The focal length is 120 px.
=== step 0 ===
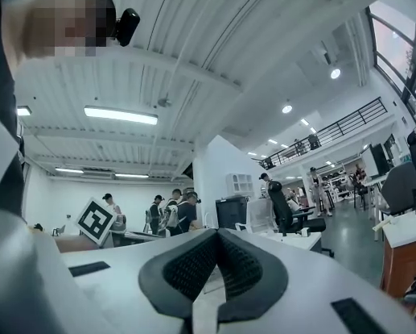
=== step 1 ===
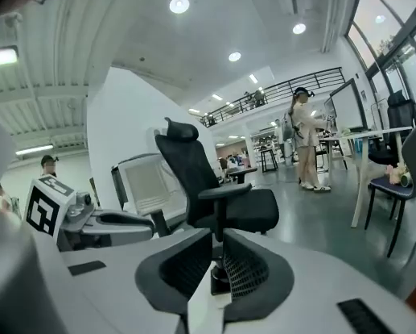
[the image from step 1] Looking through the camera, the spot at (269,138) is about 5.02 m away.
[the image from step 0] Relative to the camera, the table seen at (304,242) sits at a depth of 0.69 m.
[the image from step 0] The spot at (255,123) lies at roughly 6.80 m from the camera.
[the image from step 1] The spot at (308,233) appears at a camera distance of 0.75 m.
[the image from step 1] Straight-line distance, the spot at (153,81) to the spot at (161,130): 4.53 m.
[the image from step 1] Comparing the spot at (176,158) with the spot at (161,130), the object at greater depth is the spot at (161,130).
